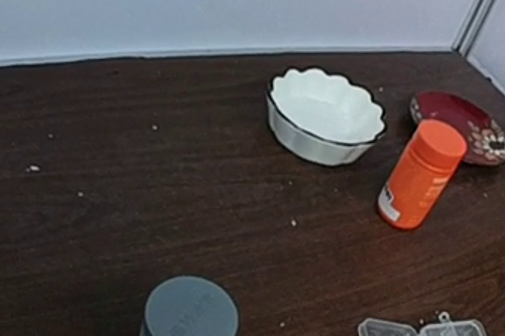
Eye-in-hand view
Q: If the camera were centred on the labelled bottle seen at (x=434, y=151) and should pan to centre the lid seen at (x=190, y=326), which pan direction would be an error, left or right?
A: right
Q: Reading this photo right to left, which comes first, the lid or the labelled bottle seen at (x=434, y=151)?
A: the labelled bottle
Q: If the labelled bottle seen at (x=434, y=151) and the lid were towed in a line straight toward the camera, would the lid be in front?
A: yes
